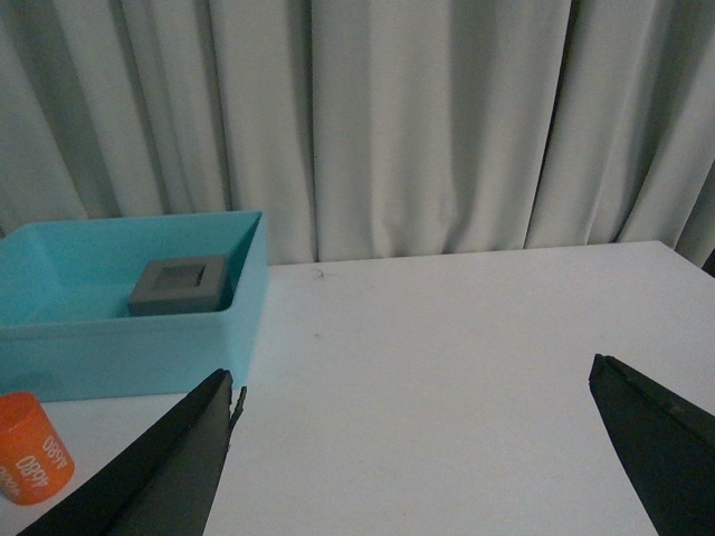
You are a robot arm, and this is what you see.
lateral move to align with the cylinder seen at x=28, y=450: Left by 26 cm
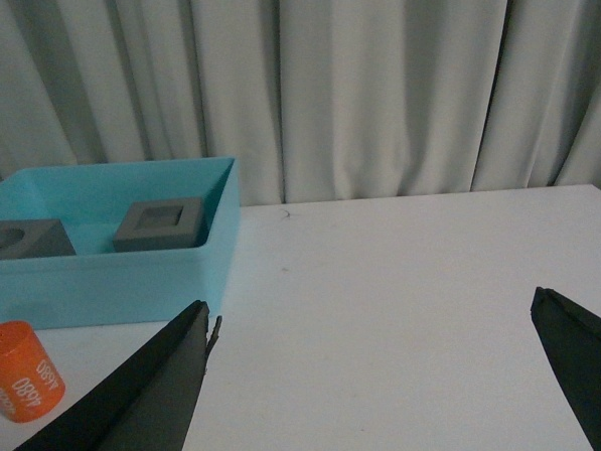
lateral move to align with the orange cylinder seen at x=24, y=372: Left by 26 cm
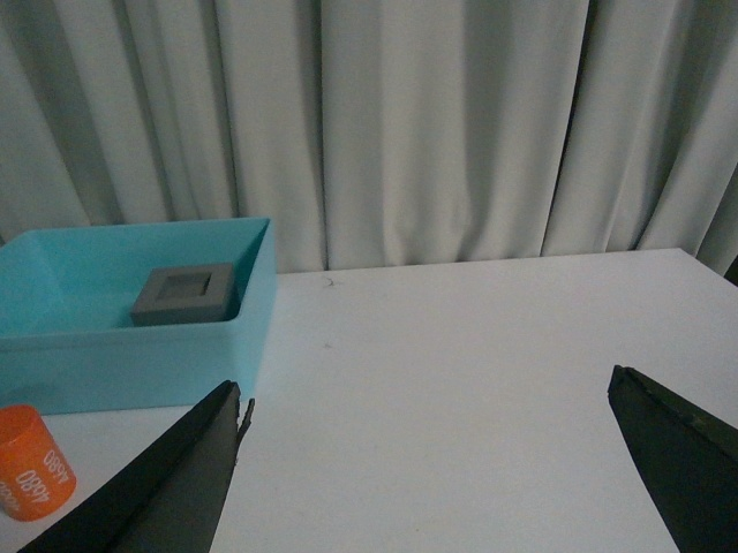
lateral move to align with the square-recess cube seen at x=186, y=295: Left by 20 cm
